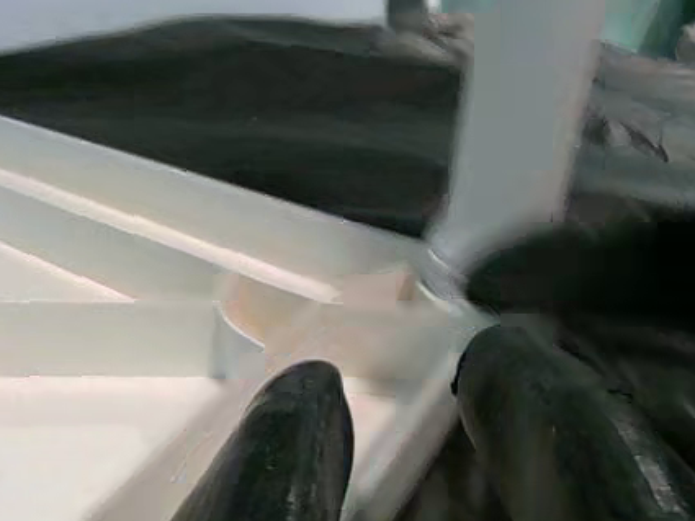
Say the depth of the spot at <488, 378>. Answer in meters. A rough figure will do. 0.09
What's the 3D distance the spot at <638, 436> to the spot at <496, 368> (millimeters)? 25
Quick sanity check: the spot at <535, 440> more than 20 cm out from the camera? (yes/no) no
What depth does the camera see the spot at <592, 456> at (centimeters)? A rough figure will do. 6
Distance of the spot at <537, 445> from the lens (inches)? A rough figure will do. 3
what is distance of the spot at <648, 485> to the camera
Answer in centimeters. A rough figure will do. 6
